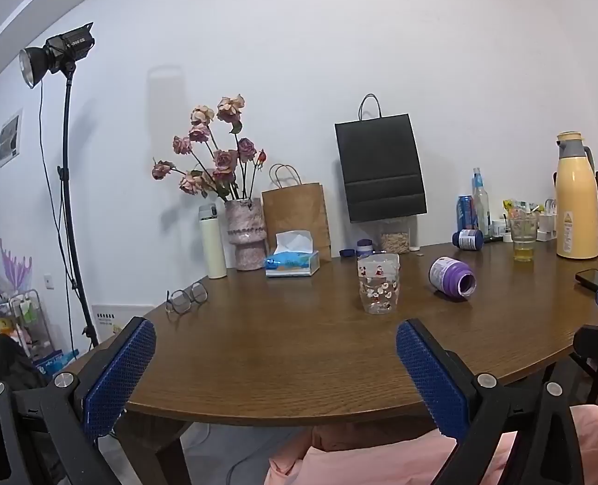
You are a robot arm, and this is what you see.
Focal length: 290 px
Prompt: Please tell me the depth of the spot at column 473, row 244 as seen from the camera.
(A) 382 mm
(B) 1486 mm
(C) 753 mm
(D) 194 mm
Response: (C) 753 mm

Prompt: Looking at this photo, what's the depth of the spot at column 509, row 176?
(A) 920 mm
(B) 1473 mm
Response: (A) 920 mm

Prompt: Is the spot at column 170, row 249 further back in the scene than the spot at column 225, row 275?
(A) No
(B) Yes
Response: (B) Yes

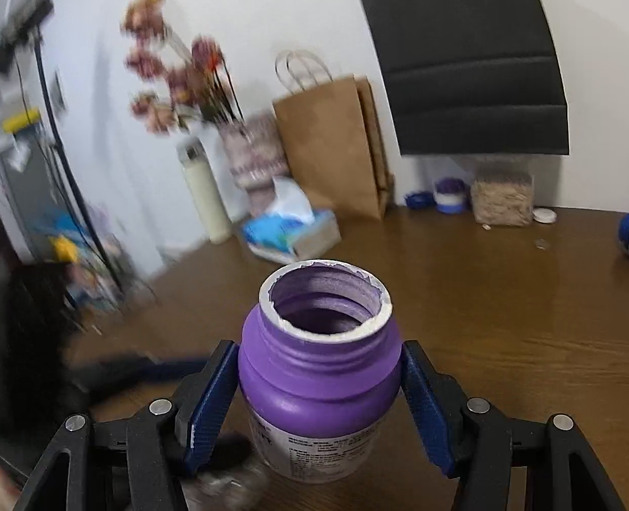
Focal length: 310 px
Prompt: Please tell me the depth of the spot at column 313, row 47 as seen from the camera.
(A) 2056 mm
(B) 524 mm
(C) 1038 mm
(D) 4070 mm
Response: (B) 524 mm

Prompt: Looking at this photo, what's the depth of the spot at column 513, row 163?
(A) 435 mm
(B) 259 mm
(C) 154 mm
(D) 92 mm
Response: (A) 435 mm

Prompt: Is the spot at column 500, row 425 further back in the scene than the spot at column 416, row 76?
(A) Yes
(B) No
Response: (B) No

